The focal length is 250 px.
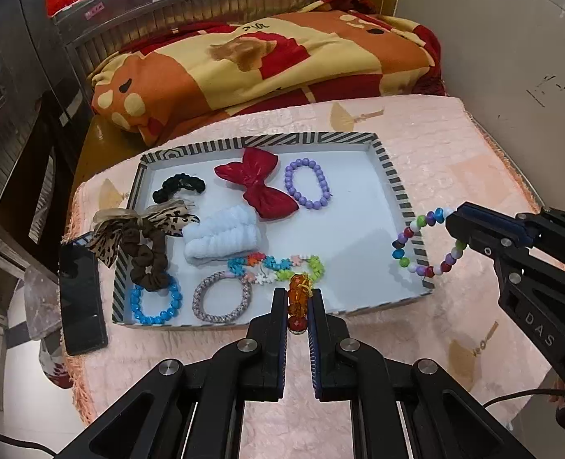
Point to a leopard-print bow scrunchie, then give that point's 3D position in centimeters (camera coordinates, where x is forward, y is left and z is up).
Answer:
(142, 227), at (25.1, 15.4, 0.3)

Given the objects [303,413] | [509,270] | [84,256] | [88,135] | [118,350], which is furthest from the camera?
[88,135]

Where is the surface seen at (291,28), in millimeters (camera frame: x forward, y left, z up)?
(365, -12, 375)

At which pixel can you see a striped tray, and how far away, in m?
[386, 163], 0.300 m

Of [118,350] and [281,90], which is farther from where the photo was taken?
[281,90]

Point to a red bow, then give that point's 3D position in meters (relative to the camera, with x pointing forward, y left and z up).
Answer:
(258, 182), at (0.288, 0.028, 0.054)

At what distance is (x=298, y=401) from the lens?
0.20 metres

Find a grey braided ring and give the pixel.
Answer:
(223,299)

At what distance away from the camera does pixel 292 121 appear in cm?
35.2

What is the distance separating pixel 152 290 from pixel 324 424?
0.22 metres

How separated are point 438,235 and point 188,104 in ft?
1.25

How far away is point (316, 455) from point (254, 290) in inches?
7.27

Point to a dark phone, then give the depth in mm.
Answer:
(83,293), 239 mm

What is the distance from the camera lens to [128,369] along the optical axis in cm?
20.8

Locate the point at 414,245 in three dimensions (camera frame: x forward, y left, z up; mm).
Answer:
(250, -144, -17)

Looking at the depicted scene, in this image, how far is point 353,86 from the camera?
0.37 metres

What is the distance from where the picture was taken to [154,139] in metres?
0.33

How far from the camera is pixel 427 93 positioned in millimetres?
415

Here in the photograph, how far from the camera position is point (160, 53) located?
1.063 feet

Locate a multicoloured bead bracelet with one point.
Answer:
(426, 244)

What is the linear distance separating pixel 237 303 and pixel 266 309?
0.100 ft

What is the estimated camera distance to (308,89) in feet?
1.22

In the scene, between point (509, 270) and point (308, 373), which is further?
point (308, 373)
